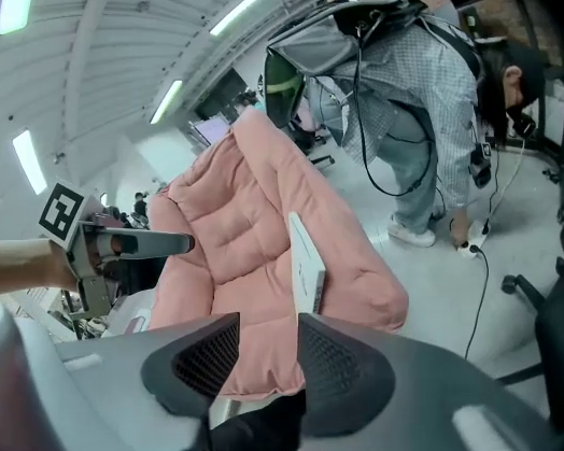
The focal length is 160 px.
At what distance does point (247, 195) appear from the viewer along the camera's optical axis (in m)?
0.560

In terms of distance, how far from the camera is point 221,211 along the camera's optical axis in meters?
0.601

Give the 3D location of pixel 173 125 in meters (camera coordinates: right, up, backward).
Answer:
(-2.805, 2.719, -3.442)

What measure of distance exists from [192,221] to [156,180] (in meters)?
3.495

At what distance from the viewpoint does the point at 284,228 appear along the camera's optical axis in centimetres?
51.8

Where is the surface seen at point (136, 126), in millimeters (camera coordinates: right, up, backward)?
(-3243, 2334, -2575)

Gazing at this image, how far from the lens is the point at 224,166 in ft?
1.818

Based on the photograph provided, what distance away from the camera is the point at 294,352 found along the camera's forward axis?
28.2cm

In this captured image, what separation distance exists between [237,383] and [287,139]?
61.7cm

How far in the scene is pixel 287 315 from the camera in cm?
37.1

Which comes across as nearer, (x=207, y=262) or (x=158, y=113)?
(x=207, y=262)

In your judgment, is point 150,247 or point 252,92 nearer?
point 150,247

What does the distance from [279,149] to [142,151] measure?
157.71 inches

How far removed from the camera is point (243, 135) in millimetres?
506

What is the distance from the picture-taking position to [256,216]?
21.67 inches

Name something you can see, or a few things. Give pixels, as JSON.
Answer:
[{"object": "book", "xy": [307, 266]}, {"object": "checked shirt", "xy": [412, 94]}]

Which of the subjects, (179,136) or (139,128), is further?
(179,136)

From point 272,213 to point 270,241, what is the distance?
0.303 feet
